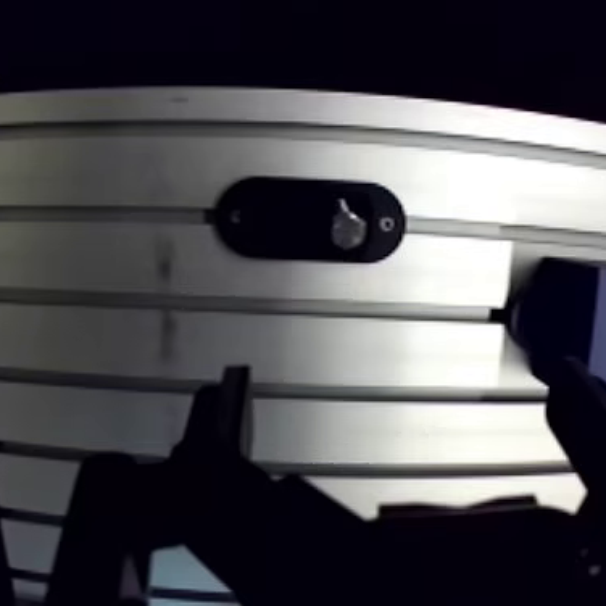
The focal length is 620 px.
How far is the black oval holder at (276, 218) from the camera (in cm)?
34.1
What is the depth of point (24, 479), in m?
0.368
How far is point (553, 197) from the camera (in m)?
0.346
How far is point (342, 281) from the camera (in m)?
0.352
